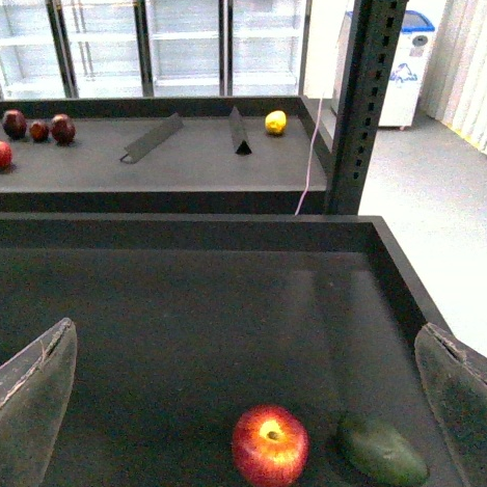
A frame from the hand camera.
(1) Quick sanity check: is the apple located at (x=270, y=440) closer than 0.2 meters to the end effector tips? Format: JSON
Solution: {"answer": false}
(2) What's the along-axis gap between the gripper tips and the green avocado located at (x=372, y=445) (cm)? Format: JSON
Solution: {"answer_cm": 19.5}
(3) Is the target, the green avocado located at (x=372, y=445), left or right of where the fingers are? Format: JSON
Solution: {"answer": "right"}
